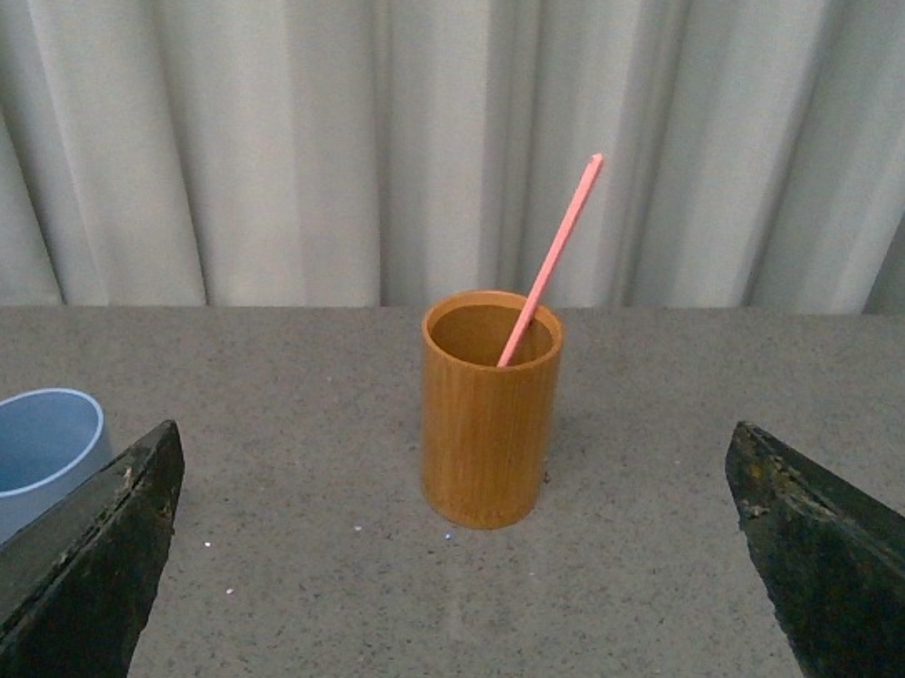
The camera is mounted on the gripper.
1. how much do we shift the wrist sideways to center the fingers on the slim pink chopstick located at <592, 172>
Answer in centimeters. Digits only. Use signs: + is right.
11.2
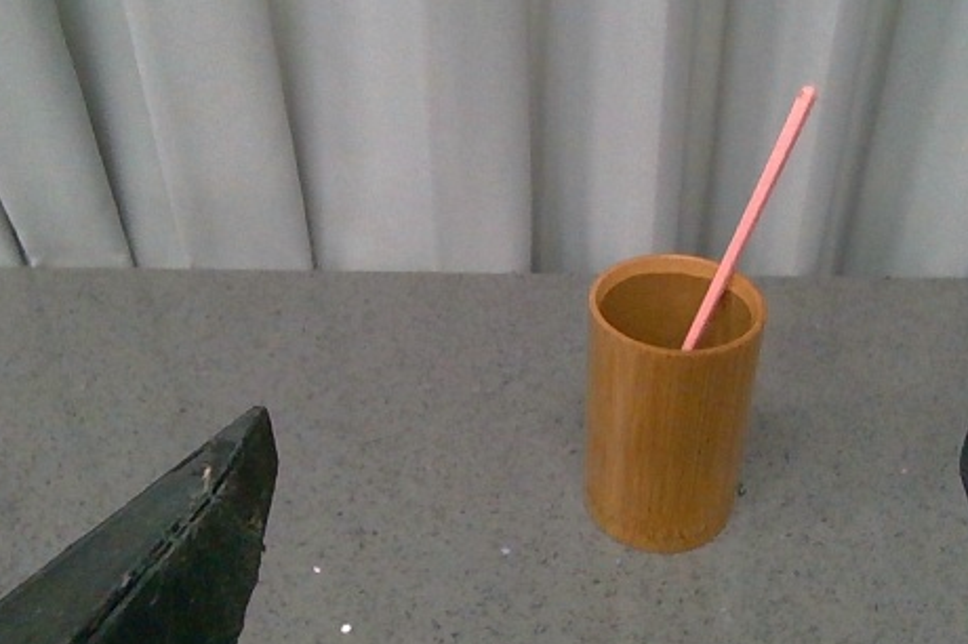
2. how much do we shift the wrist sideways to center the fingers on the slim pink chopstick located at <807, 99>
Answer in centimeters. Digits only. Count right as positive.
12.0
